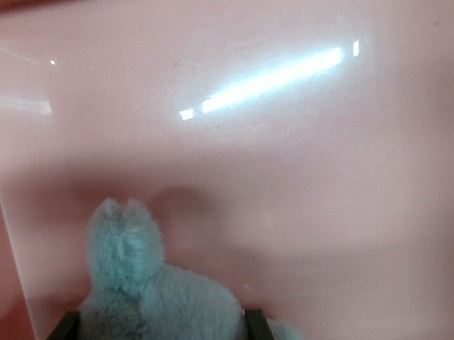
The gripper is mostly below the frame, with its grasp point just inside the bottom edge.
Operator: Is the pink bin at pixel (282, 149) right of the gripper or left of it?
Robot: right
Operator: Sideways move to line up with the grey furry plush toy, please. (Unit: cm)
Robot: 0.1 cm to the left
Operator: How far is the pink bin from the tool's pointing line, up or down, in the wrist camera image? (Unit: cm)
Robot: 7.7 cm up
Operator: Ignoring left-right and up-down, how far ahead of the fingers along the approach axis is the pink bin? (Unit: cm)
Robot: around 1.3 cm
